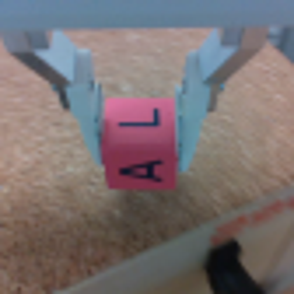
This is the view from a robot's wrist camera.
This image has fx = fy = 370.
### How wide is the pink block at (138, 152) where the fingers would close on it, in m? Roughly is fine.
0.04 m

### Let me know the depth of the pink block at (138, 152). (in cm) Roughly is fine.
19 cm

